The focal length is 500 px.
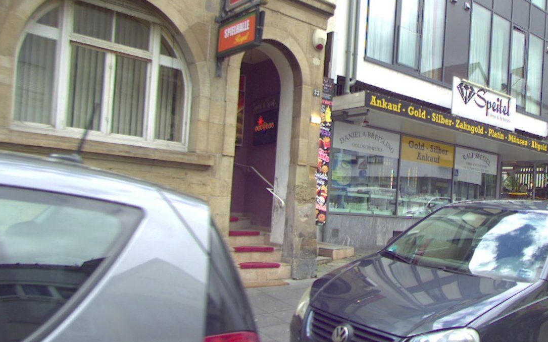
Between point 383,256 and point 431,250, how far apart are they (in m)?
0.76

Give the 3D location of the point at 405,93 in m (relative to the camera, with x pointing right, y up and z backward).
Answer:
(3.31, 1.88, -12.33)

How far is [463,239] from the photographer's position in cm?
462

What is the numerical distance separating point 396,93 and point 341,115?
2.08 metres

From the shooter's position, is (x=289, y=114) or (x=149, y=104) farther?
(x=289, y=114)

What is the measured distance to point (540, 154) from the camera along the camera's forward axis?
604 inches

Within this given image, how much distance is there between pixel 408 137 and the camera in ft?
43.2

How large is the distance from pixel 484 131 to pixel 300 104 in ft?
23.8

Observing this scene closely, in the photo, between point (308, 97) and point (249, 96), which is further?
point (249, 96)

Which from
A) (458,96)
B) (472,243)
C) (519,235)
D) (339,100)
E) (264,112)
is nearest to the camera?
(519,235)

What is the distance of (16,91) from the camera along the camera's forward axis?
6.40m

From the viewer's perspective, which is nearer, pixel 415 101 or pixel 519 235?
pixel 519 235

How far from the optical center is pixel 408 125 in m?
12.2

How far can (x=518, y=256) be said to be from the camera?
173 inches

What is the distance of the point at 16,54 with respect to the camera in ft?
19.7

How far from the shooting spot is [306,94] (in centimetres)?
766

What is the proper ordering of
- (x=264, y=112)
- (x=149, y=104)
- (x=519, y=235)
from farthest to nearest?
(x=264, y=112) → (x=149, y=104) → (x=519, y=235)

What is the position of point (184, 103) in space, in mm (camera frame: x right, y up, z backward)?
(-1164, 862, -7032)

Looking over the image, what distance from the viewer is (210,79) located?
6.87 m

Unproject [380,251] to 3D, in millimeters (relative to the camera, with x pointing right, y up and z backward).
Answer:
(893, -649, -4082)

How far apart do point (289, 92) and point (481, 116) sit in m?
7.27

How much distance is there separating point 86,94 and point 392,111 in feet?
21.0

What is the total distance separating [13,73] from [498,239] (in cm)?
519
